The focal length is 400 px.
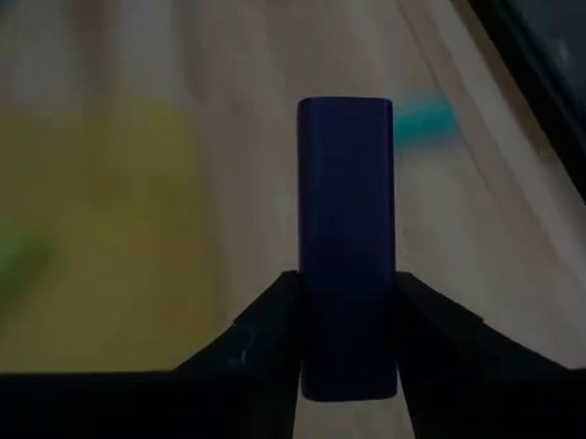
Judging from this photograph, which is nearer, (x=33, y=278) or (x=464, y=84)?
(x=33, y=278)

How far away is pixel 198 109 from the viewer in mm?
278

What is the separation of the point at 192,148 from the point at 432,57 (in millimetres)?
202

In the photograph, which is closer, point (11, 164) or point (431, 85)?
point (11, 164)

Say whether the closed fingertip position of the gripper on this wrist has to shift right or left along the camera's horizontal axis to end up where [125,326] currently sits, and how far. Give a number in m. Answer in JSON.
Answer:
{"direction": "left", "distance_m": 0.102}

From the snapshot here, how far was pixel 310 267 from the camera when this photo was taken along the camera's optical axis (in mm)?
96

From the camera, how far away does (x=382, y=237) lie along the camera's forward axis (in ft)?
0.314

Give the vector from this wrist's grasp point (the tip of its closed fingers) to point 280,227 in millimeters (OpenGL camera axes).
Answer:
(-22, 14, -132)

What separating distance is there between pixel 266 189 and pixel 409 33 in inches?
7.45

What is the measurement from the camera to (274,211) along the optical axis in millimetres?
246

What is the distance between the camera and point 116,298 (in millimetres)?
215

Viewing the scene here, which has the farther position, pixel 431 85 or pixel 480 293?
pixel 431 85

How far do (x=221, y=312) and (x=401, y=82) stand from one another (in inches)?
8.37

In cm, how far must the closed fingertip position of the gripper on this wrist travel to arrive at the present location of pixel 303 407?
11.7

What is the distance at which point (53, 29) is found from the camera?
1.001ft

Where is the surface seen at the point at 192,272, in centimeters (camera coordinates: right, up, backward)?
(-5.6, -3.0, -22.4)

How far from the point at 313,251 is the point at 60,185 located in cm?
21.1

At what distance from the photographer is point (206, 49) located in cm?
30.4

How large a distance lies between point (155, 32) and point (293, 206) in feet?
0.600

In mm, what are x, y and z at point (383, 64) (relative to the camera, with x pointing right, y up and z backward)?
(71, 121, -306)

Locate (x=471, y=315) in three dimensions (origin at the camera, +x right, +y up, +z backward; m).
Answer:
(0.036, -0.019, -0.078)

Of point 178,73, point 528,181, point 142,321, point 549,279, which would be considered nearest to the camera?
point 142,321

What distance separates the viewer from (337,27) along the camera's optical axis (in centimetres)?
32.2

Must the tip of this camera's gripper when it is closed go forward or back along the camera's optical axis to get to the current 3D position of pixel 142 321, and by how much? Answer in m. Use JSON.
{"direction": "forward", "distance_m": 0.101}

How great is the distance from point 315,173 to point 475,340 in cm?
5.1

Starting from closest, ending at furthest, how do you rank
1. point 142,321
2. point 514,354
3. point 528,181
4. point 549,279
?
1. point 514,354
2. point 142,321
3. point 549,279
4. point 528,181

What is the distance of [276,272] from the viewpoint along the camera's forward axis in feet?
0.750
